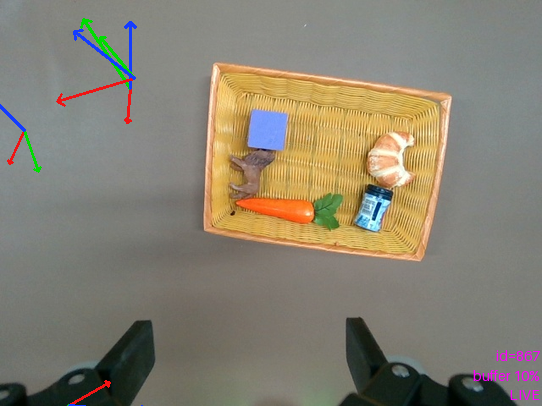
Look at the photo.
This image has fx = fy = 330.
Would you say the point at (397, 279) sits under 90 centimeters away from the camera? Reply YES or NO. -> YES
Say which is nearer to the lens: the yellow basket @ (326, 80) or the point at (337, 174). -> yellow basket @ (326, 80)
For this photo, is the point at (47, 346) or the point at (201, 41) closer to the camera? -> point at (201, 41)
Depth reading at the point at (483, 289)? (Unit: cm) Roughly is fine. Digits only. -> 64
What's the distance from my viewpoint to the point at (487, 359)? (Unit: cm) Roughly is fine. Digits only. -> 67
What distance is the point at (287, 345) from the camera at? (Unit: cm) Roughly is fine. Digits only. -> 67
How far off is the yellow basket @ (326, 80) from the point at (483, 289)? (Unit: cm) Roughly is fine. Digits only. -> 51
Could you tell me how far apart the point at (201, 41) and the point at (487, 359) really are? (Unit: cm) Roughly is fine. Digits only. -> 84
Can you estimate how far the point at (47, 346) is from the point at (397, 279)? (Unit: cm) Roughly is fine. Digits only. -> 74
